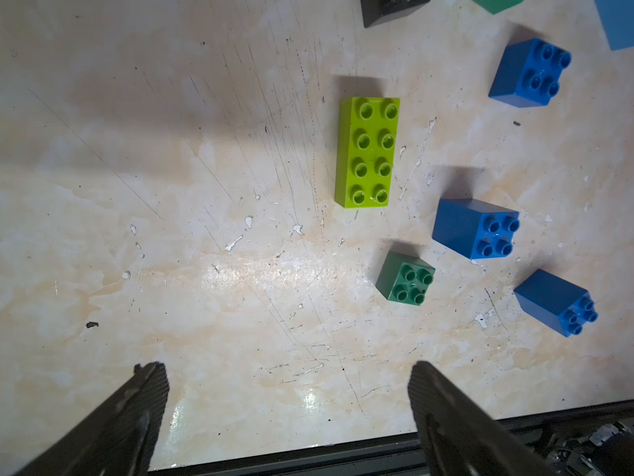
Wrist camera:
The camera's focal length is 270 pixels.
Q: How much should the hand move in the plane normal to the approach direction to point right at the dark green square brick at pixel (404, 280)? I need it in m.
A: right: 0.090 m; down: 0.034 m
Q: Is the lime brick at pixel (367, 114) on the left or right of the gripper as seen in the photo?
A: right
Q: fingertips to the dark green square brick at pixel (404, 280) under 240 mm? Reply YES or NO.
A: YES
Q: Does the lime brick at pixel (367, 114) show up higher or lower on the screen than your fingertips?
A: higher
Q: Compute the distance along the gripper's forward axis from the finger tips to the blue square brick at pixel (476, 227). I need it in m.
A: 0.099 m
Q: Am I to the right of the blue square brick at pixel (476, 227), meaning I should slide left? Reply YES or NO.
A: NO
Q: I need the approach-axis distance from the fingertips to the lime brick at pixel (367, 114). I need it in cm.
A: 10.7 cm
